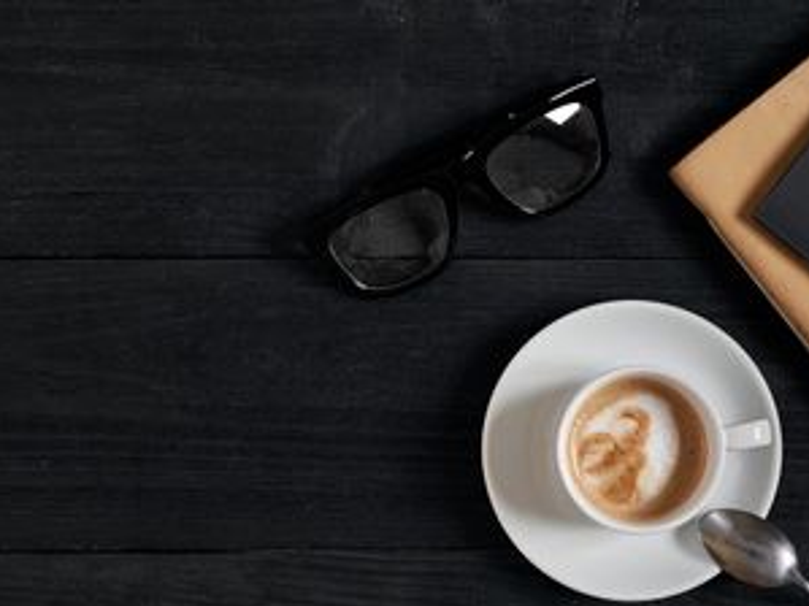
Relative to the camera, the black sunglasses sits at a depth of 96.0 cm.
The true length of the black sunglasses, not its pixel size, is 14.3 cm.
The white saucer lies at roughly 95.8 cm from the camera.
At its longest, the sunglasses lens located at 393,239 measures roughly 5.6 cm.
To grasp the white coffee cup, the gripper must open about 7.3 cm.
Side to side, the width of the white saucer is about 13.8 cm.
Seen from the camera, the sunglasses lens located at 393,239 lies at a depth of 97.1 cm.
